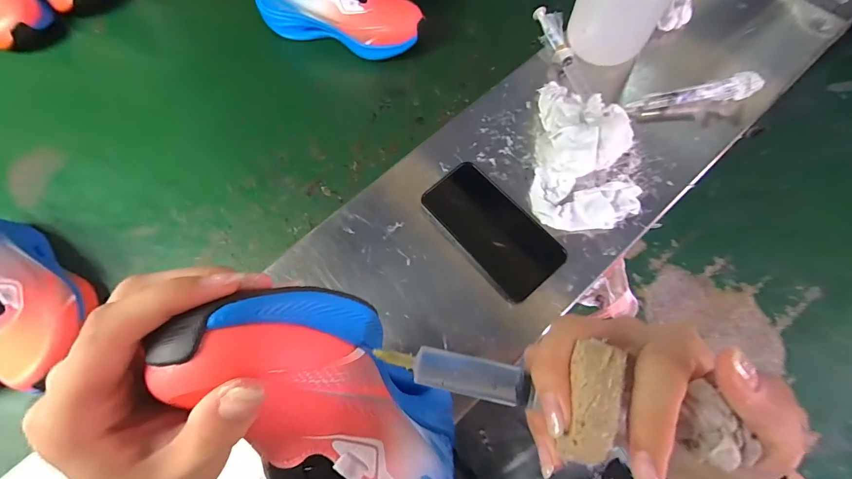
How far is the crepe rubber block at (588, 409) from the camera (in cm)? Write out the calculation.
Endpoints: (604, 342), (584, 465)
True span ~ 4.7 cm
Span in pixels = sqrt((604 - 584)**2 + (465 - 342)**2) = 125 px
Focal length ~ 370 px
Distance from the camera = focal length * true span / span in pixels = 370 * 4.7 / 125 = 13.9 cm
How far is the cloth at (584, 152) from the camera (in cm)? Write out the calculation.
Endpoints: (555, 81), (555, 229)
True span ~ 15.3 cm
Span in pixels = 229 - 81 = 148 px
Distance from the camera = focal length * true span / span in pixels = 370 * 15.3 / 148 = 38.2 cm
